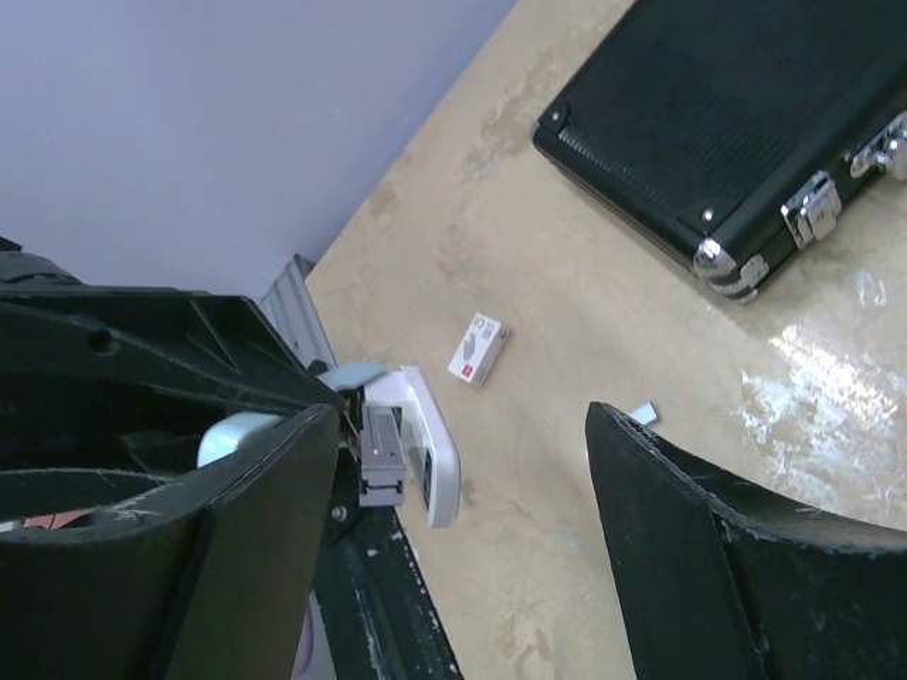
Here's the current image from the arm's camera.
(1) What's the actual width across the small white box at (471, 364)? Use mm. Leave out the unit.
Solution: 32
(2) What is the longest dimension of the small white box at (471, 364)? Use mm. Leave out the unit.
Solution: 53
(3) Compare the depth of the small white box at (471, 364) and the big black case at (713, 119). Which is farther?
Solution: small white box
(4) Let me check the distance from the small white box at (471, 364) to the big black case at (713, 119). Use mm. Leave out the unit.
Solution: 236
